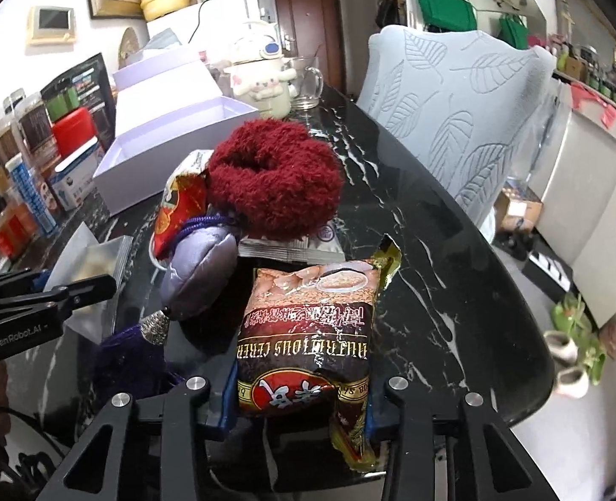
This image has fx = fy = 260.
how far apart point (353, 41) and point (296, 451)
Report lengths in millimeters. Around 4027 mm.
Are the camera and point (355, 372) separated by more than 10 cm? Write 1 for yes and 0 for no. 0
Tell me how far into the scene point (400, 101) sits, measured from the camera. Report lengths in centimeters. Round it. Maybe 45 cm.
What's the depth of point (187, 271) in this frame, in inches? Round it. Roughly 4 in from the viewpoint.
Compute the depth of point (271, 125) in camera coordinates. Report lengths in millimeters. Looks like 150 mm.
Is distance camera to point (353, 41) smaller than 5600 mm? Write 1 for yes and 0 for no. 1
